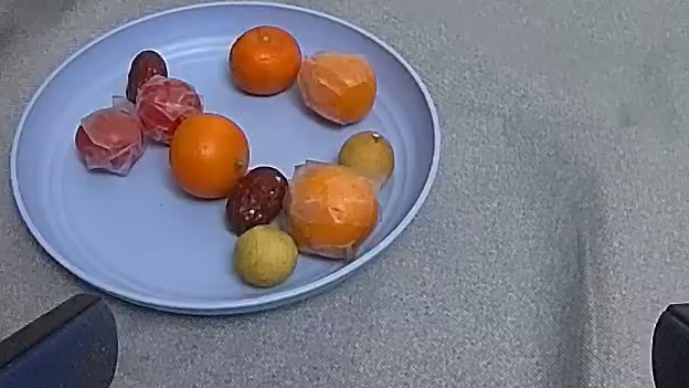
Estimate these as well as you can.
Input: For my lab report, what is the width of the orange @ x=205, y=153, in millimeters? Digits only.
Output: 35
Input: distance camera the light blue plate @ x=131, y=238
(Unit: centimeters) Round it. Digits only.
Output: 35
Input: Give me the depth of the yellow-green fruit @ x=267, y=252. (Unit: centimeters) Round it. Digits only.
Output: 33
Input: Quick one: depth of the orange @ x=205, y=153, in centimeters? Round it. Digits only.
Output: 35
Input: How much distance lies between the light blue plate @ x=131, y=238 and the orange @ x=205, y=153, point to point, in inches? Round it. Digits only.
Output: 2
